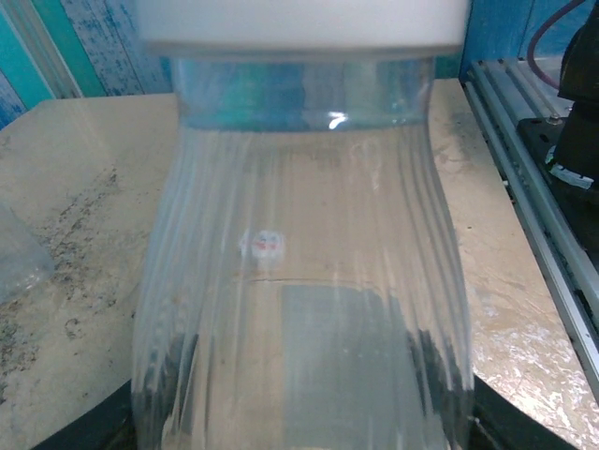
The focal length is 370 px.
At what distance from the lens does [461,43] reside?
0.554 m

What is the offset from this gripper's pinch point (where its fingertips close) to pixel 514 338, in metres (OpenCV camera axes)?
(0.138, 0.041, 0.140)

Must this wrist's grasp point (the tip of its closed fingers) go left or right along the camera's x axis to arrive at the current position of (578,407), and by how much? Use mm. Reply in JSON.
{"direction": "right", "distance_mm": 155}

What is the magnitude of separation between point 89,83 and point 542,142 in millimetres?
755

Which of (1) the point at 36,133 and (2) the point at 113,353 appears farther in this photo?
(1) the point at 36,133

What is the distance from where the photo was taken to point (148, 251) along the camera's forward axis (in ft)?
1.036

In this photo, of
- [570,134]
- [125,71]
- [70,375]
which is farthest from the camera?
[125,71]

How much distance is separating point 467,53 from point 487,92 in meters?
0.114

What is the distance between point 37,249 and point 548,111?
586 millimetres

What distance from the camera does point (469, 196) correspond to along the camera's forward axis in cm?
34.1

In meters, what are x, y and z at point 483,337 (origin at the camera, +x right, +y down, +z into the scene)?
(0.120, 0.074, 0.238)

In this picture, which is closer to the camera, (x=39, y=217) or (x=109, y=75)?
(x=39, y=217)

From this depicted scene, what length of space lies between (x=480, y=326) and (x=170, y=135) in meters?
0.435

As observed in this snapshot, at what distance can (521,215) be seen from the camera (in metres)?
0.321

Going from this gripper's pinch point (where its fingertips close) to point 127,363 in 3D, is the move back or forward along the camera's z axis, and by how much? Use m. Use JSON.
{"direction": "forward", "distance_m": 0.158}

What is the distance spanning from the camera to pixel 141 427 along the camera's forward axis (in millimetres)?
62

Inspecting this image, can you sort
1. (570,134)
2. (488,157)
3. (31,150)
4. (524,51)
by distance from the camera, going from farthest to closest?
(524,51) > (31,150) > (488,157) > (570,134)

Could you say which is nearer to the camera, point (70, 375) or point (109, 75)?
point (70, 375)

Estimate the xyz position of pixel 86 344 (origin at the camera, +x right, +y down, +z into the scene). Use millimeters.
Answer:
(-159, 88, 268)

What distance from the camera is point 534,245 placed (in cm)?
29.6

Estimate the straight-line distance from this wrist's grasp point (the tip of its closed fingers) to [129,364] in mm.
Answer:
207

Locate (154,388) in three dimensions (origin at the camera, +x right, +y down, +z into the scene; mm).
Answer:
(-27, 31, 68)

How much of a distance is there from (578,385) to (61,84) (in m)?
0.848

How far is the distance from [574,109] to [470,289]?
0.598 feet

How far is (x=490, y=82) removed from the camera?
0.513 meters

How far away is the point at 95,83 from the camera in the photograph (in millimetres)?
693

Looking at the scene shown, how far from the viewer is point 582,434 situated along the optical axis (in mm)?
194
